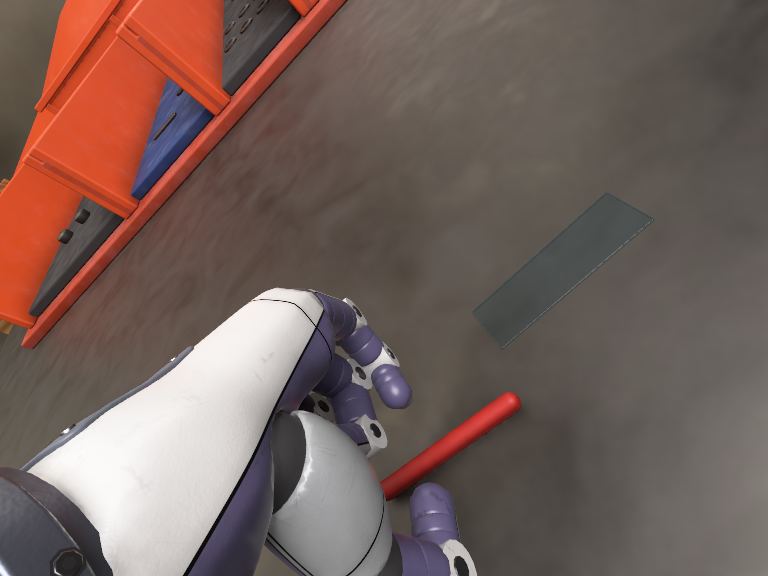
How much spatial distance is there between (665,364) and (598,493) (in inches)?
2.04

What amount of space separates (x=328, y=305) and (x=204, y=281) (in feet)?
1.152

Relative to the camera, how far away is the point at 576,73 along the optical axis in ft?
0.819

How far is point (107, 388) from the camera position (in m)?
0.493

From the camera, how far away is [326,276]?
0.316 m

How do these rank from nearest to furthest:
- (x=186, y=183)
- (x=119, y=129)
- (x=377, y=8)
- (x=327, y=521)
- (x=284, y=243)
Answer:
1. (x=327, y=521)
2. (x=284, y=243)
3. (x=377, y=8)
4. (x=186, y=183)
5. (x=119, y=129)

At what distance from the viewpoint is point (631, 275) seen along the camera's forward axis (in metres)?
0.176

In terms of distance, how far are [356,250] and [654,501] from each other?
222mm

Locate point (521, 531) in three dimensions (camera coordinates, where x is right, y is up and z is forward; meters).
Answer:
(0.051, -0.090, 0.158)

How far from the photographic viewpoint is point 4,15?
201.5cm

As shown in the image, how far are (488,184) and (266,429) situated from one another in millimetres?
207

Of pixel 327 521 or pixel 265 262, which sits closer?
pixel 327 521

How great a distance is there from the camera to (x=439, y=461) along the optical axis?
0.184 m

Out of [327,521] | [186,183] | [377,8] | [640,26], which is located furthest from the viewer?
[186,183]

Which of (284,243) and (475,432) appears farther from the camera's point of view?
(284,243)

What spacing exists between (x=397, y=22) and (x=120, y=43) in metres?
1.022

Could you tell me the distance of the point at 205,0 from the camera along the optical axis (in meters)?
1.013

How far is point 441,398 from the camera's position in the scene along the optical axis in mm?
206

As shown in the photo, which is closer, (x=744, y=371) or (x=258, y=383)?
(x=258, y=383)

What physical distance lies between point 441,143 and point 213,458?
272 mm

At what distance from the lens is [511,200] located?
0.236m

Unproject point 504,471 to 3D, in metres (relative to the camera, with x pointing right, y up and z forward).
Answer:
(0.048, -0.074, 0.171)

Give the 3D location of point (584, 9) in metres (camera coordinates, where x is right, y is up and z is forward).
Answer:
(0.128, 0.178, 0.272)
